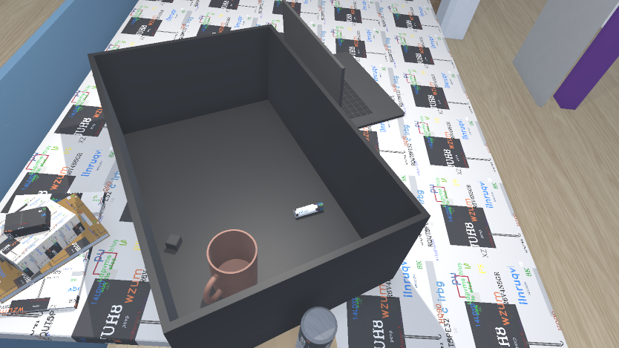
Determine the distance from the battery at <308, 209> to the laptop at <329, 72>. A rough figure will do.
Roughly 33cm.

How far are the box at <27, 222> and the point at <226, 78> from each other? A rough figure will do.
Roughly 51cm.

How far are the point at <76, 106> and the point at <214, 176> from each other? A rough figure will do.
Roughly 43cm.

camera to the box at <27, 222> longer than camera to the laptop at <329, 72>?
No.

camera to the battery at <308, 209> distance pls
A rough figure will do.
Roughly 81cm.

